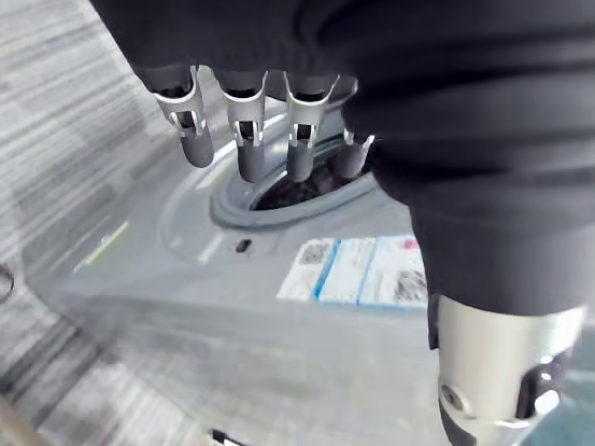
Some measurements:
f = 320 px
How far away from the viewer does point (463, 294) sit? Give it in inches. Reply in plain English.
The camera is separated from point (463, 294) by 3 inches.
How far away from the viewer does point (75, 41) sit? Give it in inches. Reply in plain English.
The camera is separated from point (75, 41) by 23 inches.
How far away from the viewer does point (515, 328) sit? Give it in inches. Reply in plain English.
The camera is separated from point (515, 328) by 3 inches.
How far away from the viewer does point (377, 307) sit? Give it in inches. Reply in plain English.
The camera is separated from point (377, 307) by 8 inches.
How far away from the viewer does point (416, 379) sit? Give it in inches. Reply in plain English.
The camera is separated from point (416, 379) by 8 inches.
How far away from the viewer does point (301, 259) sit? Give it in inches. Reply in plain English.
The camera is separated from point (301, 259) by 11 inches.
